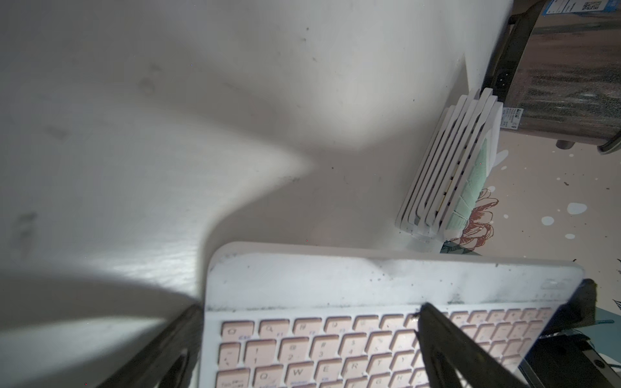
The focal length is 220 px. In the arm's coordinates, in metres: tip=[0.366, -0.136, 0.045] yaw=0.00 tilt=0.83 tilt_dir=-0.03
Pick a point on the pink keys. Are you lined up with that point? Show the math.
Pink keys: at (302, 355)
Going straight down, the gripper lands at: (304, 309)
Error right in the image ~ -0.004 m
Error up in the image ~ -0.027 m
Image right, in the arm's axes = (cos(yaw), sin(yaw)) = (cos(0.00), sin(0.00)) = (1.000, 0.000)
Image up, in the arm's axes = (-sin(yaw), cos(yaw)) = (0.000, 1.000)
Move = error right * image right + error up * image up = -0.004 * (1.000, 0.000) + (-0.027) * (0.000, 1.000) = (-0.004, -0.027) m
Goal = tip + move = (0.366, -0.136) + (-0.004, -0.027) = (0.362, -0.163) m
Length of the move = sqrt((-0.004)**2 + (-0.027)**2) = 0.027 m
Lined up (within 0.02 m)? 0.027 >= 0.02, so no
